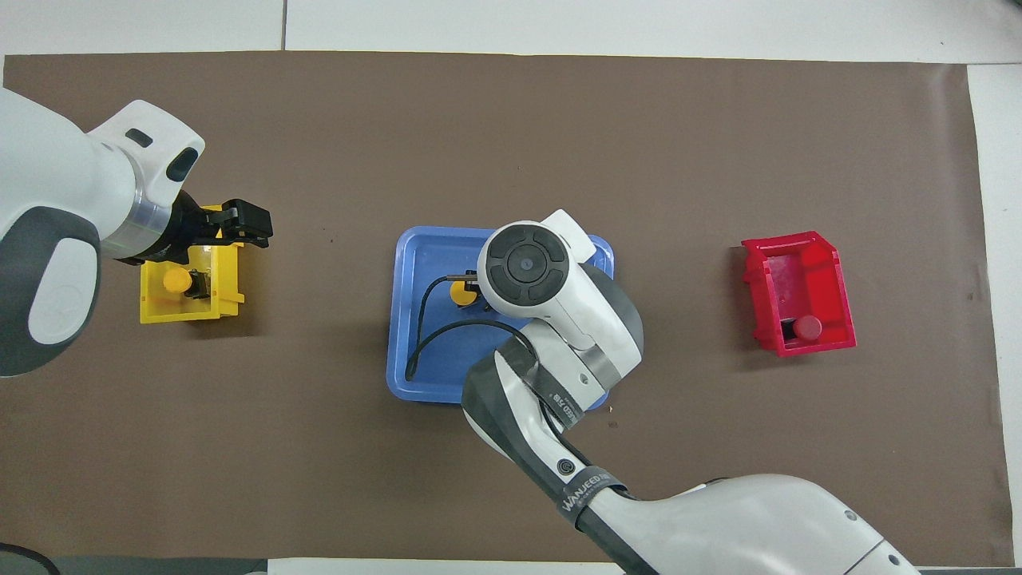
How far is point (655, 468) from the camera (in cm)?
82.2
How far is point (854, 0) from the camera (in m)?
0.918
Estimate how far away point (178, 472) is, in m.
0.814
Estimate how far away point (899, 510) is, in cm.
81.5
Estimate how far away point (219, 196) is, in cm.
87.6
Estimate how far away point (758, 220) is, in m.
0.874
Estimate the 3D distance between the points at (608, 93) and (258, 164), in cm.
57.9
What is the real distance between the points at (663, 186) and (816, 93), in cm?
29.3
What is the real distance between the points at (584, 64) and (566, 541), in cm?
74.5
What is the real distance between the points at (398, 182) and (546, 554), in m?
0.616
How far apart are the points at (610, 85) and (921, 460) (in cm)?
74.9
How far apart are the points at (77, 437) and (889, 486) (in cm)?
123.0
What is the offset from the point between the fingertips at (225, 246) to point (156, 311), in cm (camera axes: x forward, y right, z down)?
16.5, -18.6, 8.2
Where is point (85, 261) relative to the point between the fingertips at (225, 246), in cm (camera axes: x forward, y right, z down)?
-26.1, 4.4, 3.0
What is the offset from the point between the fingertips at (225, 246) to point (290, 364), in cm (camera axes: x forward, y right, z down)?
22.0, -1.5, 16.5
